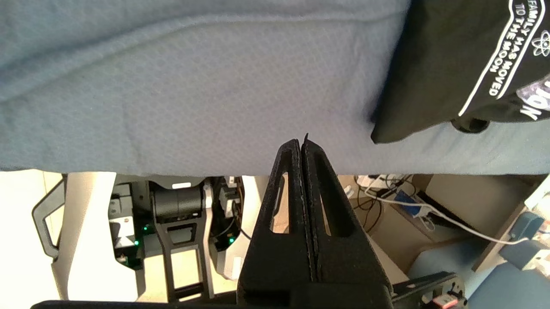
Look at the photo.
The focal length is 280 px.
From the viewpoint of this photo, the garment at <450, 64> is 0.267 m away.
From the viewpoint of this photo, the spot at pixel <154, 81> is 0.206 m away.
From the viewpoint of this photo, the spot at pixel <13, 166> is 0.217 m away.
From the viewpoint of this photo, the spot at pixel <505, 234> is 0.984 m away.
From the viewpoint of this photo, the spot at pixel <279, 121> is 0.278 m away.
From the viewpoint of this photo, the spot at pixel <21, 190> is 0.525 m away.
